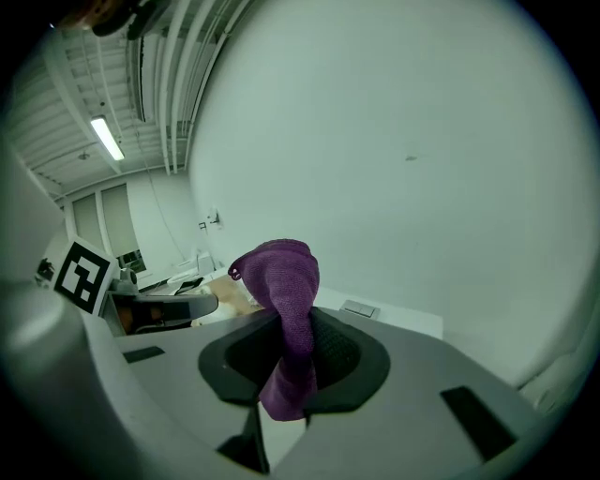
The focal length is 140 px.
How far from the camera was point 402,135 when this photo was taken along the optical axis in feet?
0.816

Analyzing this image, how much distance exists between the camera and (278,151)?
0.560 m

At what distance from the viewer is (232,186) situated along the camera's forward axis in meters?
1.017

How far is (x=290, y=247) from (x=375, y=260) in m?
0.375

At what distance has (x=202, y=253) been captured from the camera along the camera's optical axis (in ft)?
6.262

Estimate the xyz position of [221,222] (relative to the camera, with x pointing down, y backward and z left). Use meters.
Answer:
(-0.166, -1.484, 0.855)

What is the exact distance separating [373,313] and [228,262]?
1.828 meters

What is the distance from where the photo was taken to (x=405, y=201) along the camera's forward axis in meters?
0.295

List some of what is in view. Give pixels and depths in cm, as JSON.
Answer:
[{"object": "purple cloth", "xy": [287, 301], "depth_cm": 9.4}]

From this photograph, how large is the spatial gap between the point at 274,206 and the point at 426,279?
65.8 cm

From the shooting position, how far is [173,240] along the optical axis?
9.564 ft

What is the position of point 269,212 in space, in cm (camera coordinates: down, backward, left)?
(-13.1, -72.8, 14.7)

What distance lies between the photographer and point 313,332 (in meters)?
0.088

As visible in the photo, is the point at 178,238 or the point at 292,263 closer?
the point at 292,263

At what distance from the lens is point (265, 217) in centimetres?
76.5

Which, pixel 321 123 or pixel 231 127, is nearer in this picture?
pixel 321 123

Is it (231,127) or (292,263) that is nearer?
(292,263)

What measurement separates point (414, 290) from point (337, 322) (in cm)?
40.5
